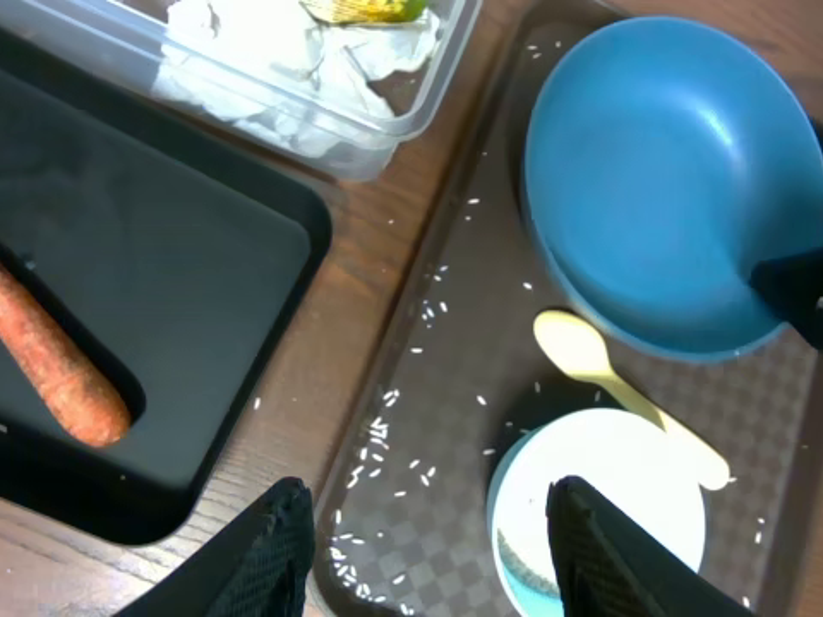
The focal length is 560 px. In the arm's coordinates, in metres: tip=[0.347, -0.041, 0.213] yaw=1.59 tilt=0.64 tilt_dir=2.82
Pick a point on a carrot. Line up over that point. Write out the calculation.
Carrot: at (81, 396)
Where the gripper would land: (325, 424)
Gap right in the picture: about -0.116 m
Gap up in the picture: about 0.014 m
Picture right, in the arm's axes = (cos(yaw), sin(yaw)) = (cos(1.59), sin(1.59)) = (-0.019, 1.000)
Picture up, in the arm's axes = (-sin(yaw), cos(yaw)) = (-1.000, -0.019)
Move = gap right * picture right + gap up * picture up = -0.116 * (-0.019, 1.000) + 0.014 * (-1.000, -0.019) = (-0.012, -0.116) m
Target = tip + move = (0.347, -0.041) + (-0.012, -0.116) = (0.335, -0.157) m
Length of the move = sqrt((-0.012)^2 + (-0.116)^2) = 0.117 m
Lined up before moving (within 0.02 m)? 0.117 >= 0.02, so no
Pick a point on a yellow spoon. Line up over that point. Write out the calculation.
Yellow spoon: at (571, 341)
Where the gripper would land: (325, 424)
Gap right in the picture: about 0.143 m
Gap up in the picture: about 0.048 m
Picture right, in the arm's axes = (cos(yaw), sin(yaw)) = (cos(1.59), sin(1.59)) = (-0.019, 1.000)
Picture up, in the arm's axes = (-sin(yaw), cos(yaw)) = (-1.000, -0.019)
Move = gap right * picture right + gap up * picture up = 0.143 * (-0.019, 1.000) + 0.048 * (-1.000, -0.019) = (-0.051, 0.142) m
Target = tip + move = (0.347, -0.041) + (-0.051, 0.142) = (0.296, 0.101) m
Length of the move = sqrt((-0.051)^2 + 0.142^2) = 0.151 m
Lined up before moving (within 0.02 m)? 0.151 >= 0.02, so no
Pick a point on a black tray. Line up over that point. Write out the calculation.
Black tray: at (160, 239)
Where the gripper would land: (325, 424)
Gap right in the picture: about -0.091 m
Gap up in the picture: about 0.097 m
Picture right, in the arm's axes = (cos(yaw), sin(yaw)) = (cos(1.59), sin(1.59)) = (-0.019, 1.000)
Picture up, in the arm's axes = (-sin(yaw), cos(yaw)) = (-1.000, -0.019)
Move = gap right * picture right + gap up * picture up = -0.091 * (-0.019, 1.000) + 0.097 * (-1.000, -0.019) = (-0.095, -0.093) m
Target = tip + move = (0.347, -0.041) + (-0.095, -0.093) = (0.252, -0.134) m
Length of the move = sqrt((-0.095)^2 + (-0.093)^2) = 0.133 m
Lined up before moving (within 0.02 m)? 0.133 >= 0.02, so no
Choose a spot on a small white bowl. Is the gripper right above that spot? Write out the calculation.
Small white bowl: at (599, 444)
Where the gripper would land: (325, 424)
Gap right in the picture: about 0.149 m
Gap up in the picture: about -0.011 m
Picture right, in the arm's axes = (cos(yaw), sin(yaw)) = (cos(1.59), sin(1.59)) = (-0.019, 1.000)
Picture up, in the arm's axes = (-sin(yaw), cos(yaw)) = (-1.000, -0.019)
Move = gap right * picture right + gap up * picture up = 0.149 * (-0.019, 1.000) + (-0.011) * (-1.000, -0.019) = (0.008, 0.149) m
Target = tip + move = (0.347, -0.041) + (0.008, 0.149) = (0.355, 0.108) m
Length of the move = sqrt(0.008^2 + 0.149^2) = 0.149 m
Lined up (within 0.02 m)? 0.149 >= 0.02, so no
